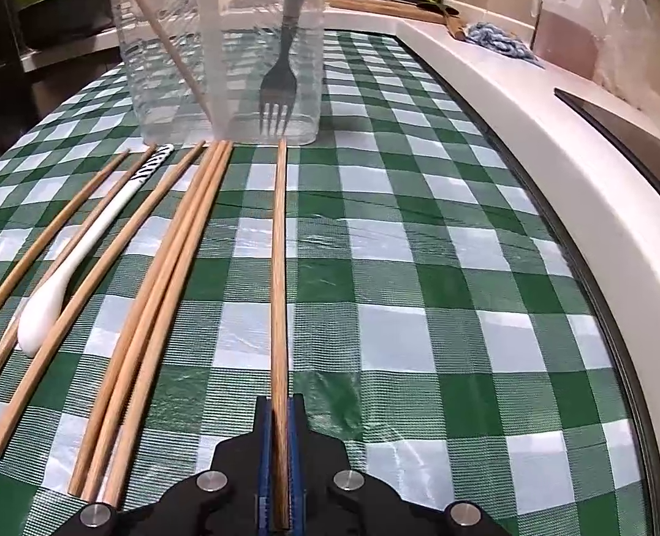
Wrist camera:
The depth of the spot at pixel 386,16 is 60.5 cm.
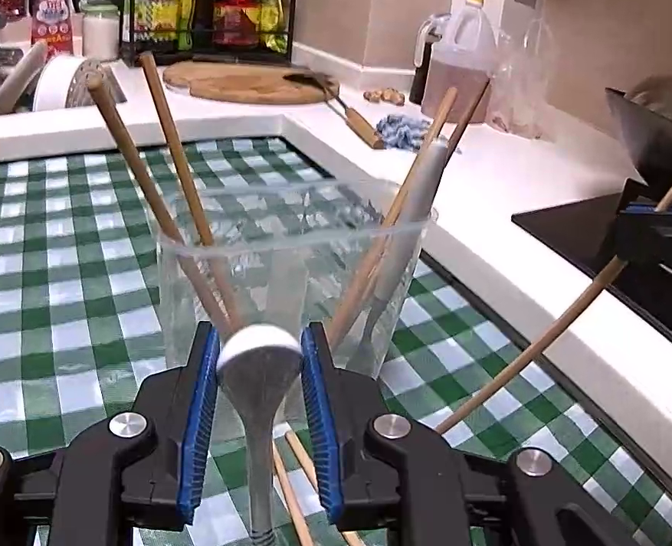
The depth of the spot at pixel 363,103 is 83.8 cm.
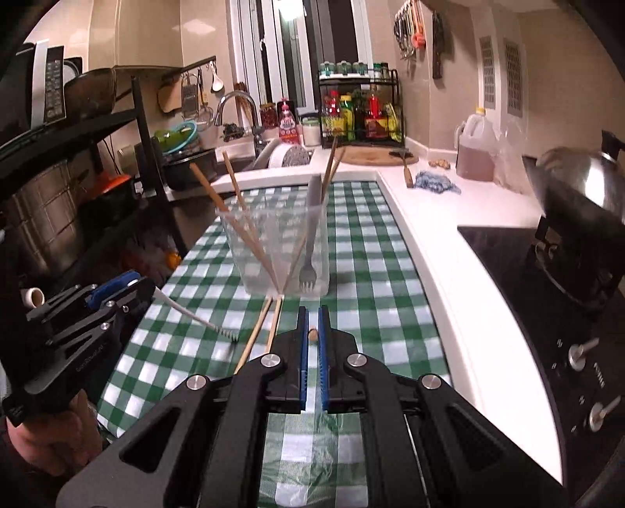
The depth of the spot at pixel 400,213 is 46.3 cm.
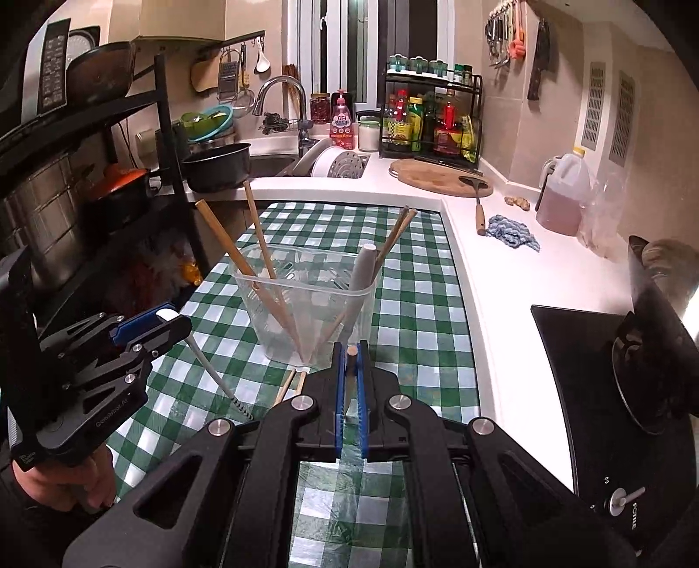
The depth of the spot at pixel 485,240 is 49.2 cm.
